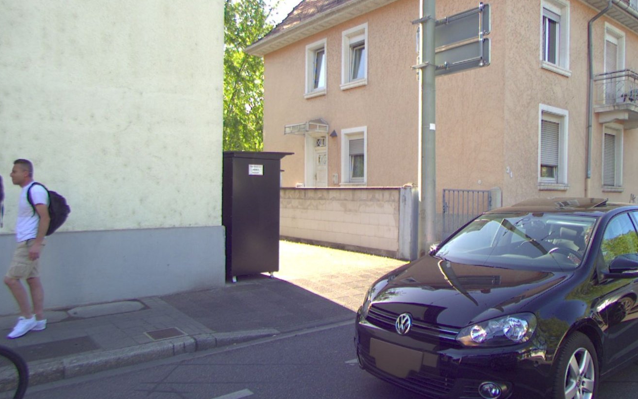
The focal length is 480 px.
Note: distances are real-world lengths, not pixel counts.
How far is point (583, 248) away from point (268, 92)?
18.1 meters

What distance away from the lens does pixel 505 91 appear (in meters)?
11.9

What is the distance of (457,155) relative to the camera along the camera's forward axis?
13045 millimetres

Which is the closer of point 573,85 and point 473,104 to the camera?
point 473,104

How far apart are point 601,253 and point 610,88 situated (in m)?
14.4

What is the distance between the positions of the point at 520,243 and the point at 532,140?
823 centimetres

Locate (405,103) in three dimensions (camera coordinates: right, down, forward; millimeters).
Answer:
(2599, -2794, 14509)

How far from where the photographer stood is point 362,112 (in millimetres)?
16041

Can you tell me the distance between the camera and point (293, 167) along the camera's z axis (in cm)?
1935

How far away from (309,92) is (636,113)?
37.4ft

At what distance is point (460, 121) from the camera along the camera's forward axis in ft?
42.4

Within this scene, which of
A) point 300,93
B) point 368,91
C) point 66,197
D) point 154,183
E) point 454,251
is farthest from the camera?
point 300,93

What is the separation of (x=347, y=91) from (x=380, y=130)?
215 cm

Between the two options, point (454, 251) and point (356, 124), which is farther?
point (356, 124)

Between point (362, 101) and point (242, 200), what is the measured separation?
30.9 ft

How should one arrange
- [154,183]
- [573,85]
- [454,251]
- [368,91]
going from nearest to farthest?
[454,251], [154,183], [573,85], [368,91]

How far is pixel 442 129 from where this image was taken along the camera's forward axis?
528 inches

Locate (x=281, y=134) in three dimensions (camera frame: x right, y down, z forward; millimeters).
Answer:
(-1558, -2575, 20047)

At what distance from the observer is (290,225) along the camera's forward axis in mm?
13351

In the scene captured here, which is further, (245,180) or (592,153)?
(592,153)

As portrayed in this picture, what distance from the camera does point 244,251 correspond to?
7555mm

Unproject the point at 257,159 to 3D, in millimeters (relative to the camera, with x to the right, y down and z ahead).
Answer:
(-965, -599, 7633)

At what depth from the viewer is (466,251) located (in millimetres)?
4583
